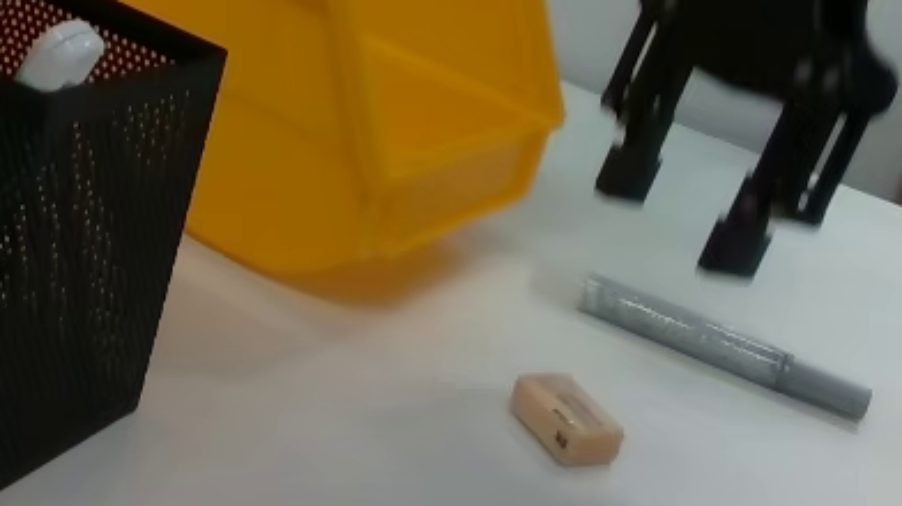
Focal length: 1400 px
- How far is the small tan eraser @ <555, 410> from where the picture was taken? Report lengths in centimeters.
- The camera is 44.2 cm from the small tan eraser @ <555, 410>.
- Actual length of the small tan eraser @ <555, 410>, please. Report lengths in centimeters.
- It's about 3.8 cm long.
